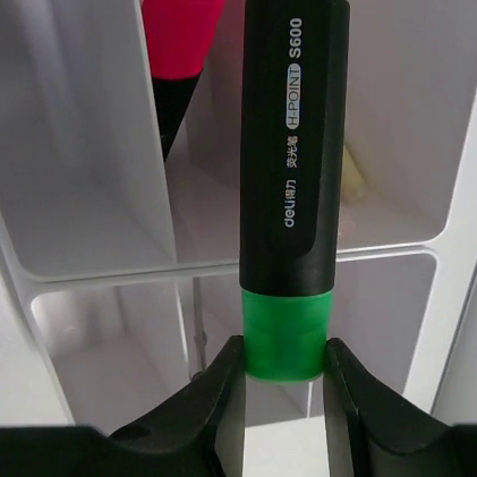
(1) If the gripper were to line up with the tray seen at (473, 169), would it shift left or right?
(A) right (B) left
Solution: A
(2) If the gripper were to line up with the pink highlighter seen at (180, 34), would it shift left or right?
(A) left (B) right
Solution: A
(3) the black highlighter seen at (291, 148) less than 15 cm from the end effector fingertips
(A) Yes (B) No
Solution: A
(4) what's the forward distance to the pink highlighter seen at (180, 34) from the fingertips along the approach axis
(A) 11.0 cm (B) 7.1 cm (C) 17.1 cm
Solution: B
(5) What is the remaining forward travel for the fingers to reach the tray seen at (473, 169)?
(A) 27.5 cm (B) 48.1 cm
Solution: A
